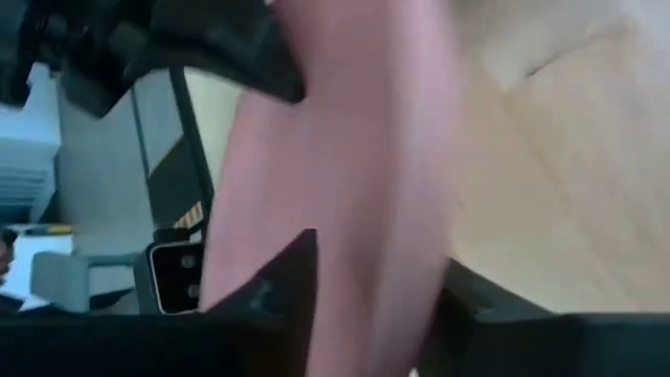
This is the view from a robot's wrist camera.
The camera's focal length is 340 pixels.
- Guess how far pixel [274, 66] is from the lens. Measure in metres.
= 0.155
- Roughly how far is pixel [578, 83] from pixel [651, 148] in the actual scene? Measure in metres.
= 0.031
- How far is pixel [651, 148] from me, looking through this camera? Measure in metres.
= 0.108
